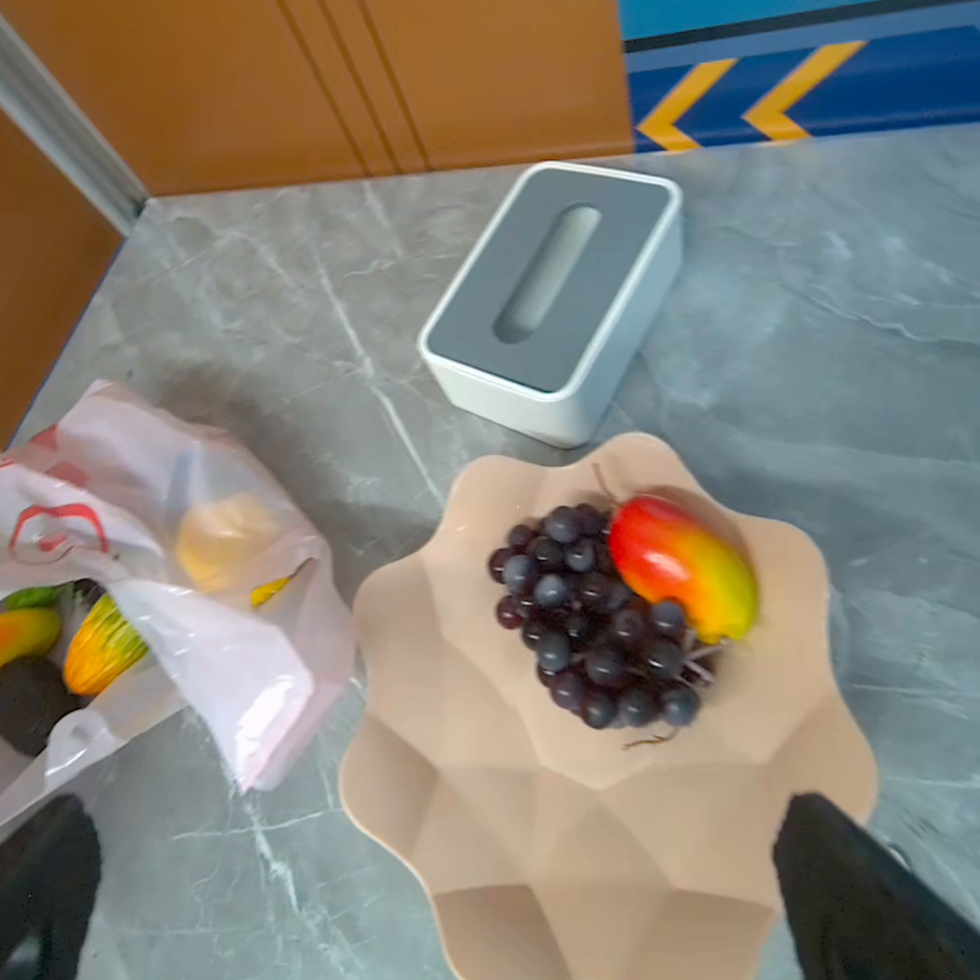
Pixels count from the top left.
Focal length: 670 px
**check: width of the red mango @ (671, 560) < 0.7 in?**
No

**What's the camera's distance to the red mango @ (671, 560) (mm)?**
That's 333 mm.

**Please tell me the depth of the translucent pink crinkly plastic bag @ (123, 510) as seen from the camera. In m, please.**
0.434 m, roughly.

